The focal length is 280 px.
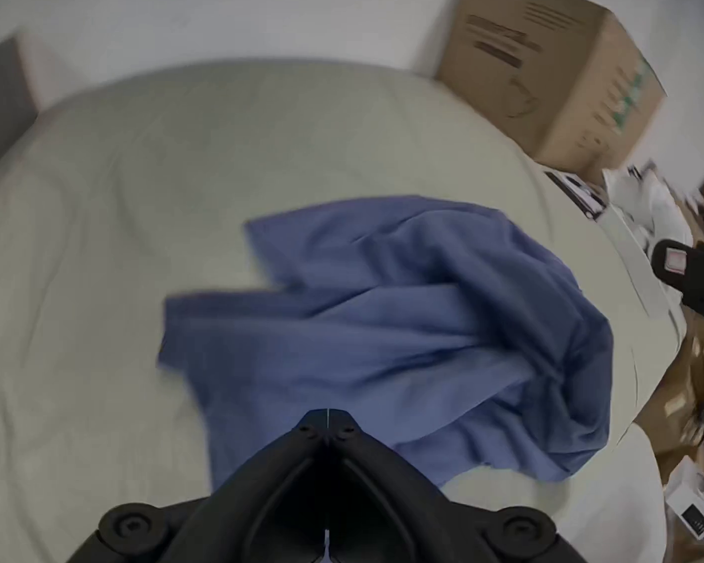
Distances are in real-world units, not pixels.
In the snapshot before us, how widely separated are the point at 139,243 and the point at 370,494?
0.941 ft

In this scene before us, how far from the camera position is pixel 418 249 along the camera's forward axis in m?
0.265

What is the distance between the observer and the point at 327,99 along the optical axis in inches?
19.04

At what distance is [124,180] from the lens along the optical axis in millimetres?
272

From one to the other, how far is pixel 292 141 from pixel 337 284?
24.8cm

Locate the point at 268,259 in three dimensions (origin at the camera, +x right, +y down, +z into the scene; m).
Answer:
(-0.074, -0.020, 0.245)

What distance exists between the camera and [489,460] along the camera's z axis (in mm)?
181

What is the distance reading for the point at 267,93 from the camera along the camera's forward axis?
1.541 ft

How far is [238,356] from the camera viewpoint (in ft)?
0.608

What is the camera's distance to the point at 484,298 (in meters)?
0.245

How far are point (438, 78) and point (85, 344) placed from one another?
1.167 metres

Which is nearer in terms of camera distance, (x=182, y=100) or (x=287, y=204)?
(x=287, y=204)

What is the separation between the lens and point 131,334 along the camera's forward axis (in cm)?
17.9

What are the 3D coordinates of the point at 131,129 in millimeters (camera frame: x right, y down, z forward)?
(-378, -272, 347)

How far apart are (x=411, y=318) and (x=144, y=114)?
584 millimetres

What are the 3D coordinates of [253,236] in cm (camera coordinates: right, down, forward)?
(-9.3, -4.3, 25.7)

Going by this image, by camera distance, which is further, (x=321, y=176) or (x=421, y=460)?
(x=321, y=176)

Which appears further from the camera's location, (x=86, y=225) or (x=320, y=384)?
(x=86, y=225)

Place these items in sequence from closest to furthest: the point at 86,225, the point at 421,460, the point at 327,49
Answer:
the point at 421,460 → the point at 86,225 → the point at 327,49

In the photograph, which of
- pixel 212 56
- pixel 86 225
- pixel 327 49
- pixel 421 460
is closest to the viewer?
pixel 421 460

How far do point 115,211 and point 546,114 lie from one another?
2.999 ft

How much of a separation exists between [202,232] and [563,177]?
77.3 cm

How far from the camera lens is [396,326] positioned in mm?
224
